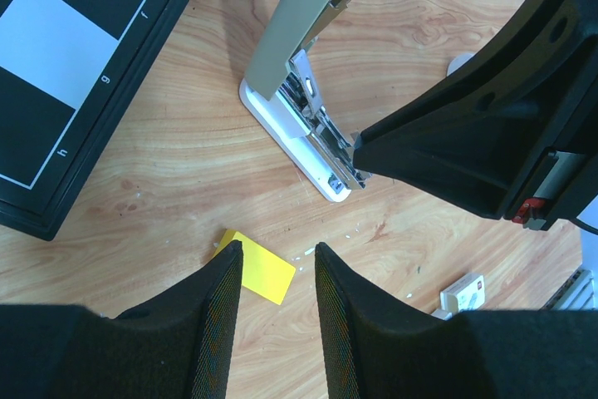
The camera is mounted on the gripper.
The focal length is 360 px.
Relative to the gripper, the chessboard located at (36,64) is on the left.
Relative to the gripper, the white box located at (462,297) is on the right.
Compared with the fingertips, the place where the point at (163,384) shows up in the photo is lower.
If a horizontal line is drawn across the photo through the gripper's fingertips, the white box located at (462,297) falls below it.
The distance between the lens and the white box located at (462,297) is 0.33 meters.
